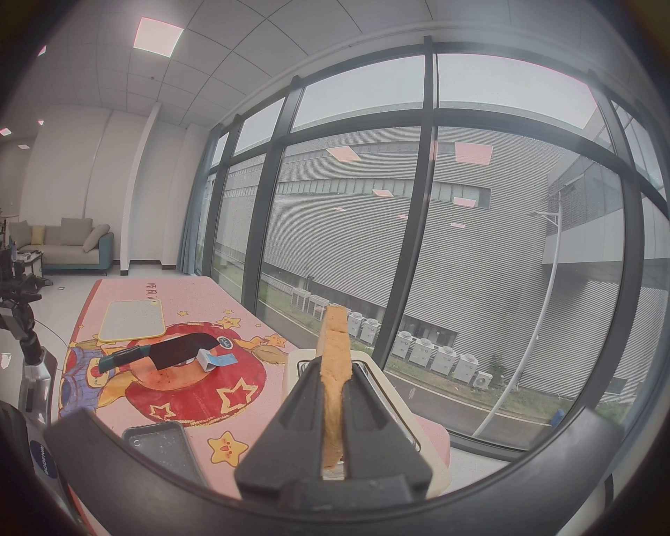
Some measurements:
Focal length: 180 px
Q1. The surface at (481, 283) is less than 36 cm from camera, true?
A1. No.

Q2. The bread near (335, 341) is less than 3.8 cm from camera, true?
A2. No.

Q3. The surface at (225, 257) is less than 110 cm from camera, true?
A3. No.

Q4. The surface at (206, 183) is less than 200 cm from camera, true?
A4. No.

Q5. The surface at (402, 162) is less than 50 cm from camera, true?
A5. No.

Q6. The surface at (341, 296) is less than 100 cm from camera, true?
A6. No.

